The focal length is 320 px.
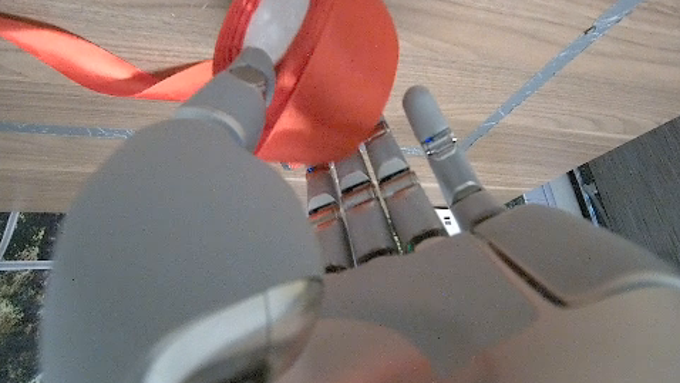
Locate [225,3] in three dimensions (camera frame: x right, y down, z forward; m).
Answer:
(-0.077, -0.116, 0.205)

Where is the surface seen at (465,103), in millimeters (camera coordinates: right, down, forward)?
(128, -83, 322)

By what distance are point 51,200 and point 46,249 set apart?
0.289 feet

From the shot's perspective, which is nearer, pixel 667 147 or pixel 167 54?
pixel 167 54

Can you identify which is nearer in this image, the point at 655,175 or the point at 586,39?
the point at 586,39

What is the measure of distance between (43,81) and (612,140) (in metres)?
0.624

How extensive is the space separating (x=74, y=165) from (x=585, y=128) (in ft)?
2.058

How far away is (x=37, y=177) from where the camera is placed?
1.334 ft

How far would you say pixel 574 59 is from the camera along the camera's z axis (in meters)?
0.275

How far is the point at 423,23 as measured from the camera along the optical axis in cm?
23.0

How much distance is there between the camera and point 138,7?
0.202m

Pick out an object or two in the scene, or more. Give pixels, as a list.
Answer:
- ribbon roll [310,40]

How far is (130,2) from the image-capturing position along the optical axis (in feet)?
0.653

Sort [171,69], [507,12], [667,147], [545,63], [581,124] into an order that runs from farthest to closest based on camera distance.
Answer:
[667,147]
[581,124]
[545,63]
[171,69]
[507,12]

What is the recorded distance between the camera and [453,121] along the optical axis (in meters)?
0.353

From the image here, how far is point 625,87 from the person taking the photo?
1.040 ft

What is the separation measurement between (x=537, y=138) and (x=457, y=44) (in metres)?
0.219

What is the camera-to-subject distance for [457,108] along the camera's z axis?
0.331 meters
